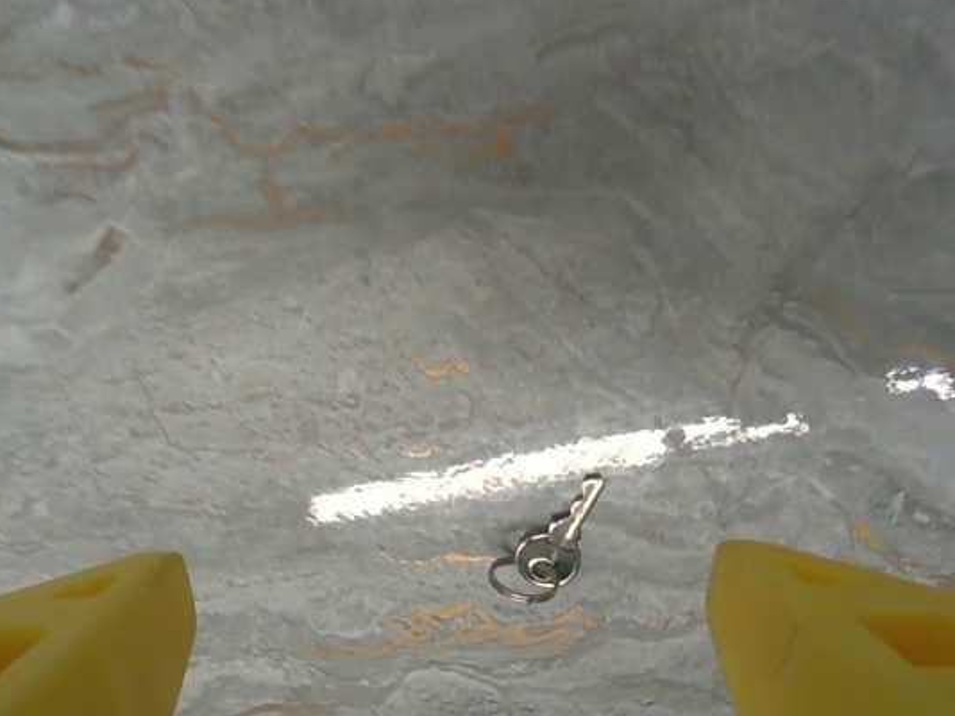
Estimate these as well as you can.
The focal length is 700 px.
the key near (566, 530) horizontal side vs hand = right
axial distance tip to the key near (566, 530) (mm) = 50
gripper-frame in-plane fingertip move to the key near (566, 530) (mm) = right by 26 / down by 37
